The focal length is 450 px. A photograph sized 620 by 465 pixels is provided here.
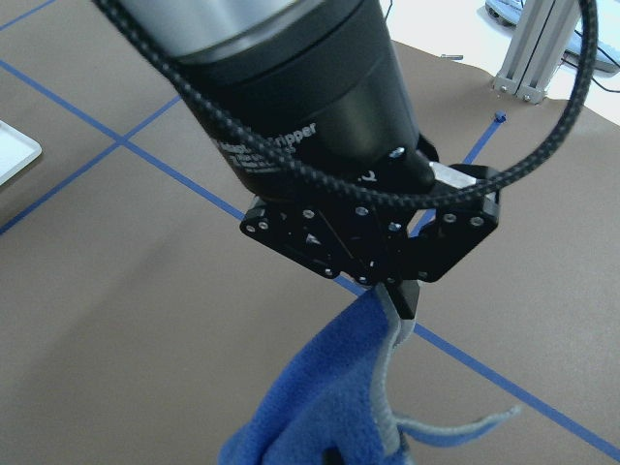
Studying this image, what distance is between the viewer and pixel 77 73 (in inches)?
27.69

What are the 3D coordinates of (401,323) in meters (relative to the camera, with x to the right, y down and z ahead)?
(0.046, 0.047, 0.227)

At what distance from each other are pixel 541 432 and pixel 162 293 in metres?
0.385

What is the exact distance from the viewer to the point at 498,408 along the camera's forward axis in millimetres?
399

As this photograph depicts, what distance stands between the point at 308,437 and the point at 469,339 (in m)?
0.294

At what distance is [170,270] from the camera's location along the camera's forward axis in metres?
0.493

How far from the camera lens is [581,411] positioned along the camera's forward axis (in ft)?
1.294

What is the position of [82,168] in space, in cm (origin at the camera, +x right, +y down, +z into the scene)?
(-29.9, -8.3, 58.6)

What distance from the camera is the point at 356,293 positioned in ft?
1.535

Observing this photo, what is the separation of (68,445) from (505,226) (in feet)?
1.607

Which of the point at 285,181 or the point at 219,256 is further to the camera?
the point at 219,256

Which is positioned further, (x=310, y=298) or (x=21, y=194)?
(x=21, y=194)

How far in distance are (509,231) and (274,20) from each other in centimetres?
44.7

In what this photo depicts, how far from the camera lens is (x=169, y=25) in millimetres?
124

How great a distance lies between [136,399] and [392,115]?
1.235ft

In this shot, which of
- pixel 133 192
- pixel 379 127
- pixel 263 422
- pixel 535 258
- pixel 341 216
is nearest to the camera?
pixel 379 127

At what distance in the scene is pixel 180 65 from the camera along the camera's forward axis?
134mm

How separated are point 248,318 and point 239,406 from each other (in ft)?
0.282

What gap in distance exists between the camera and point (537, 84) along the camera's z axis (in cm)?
58.9

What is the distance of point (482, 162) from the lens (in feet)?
1.838

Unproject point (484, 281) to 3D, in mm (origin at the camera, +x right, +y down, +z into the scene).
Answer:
(182, 53, 469)

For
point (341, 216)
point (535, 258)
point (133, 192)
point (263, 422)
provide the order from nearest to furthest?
point (341, 216)
point (263, 422)
point (535, 258)
point (133, 192)
